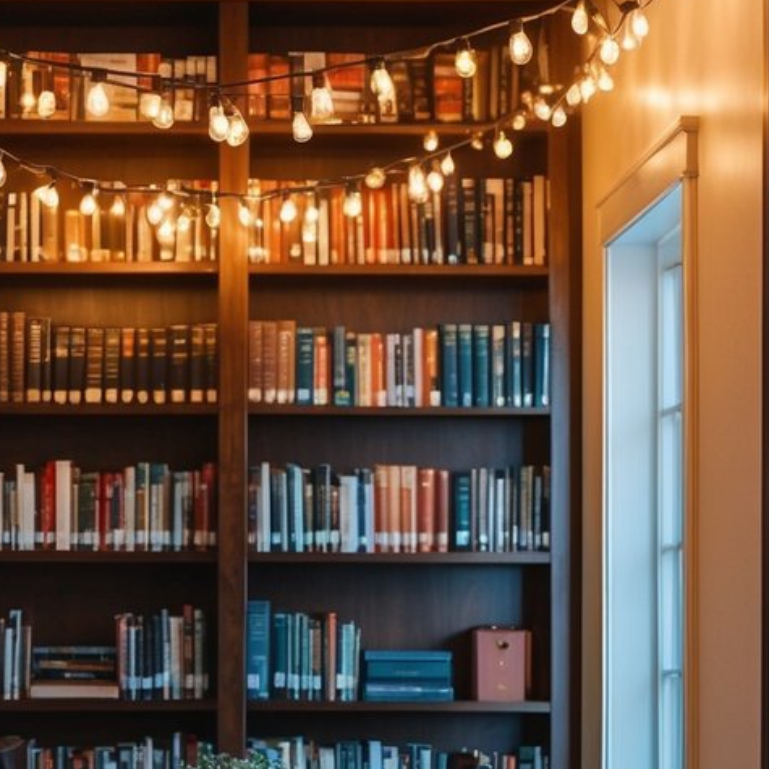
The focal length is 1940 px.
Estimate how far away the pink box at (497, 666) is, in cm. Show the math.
Edges: (499, 627), (499, 704)
Real size ~ 20.6 cm
Apparent size = 704 - 627 = 77 px
Depth = focal length * real size / apparent size = 1940 * 20.6 / 77 = 519.0 cm
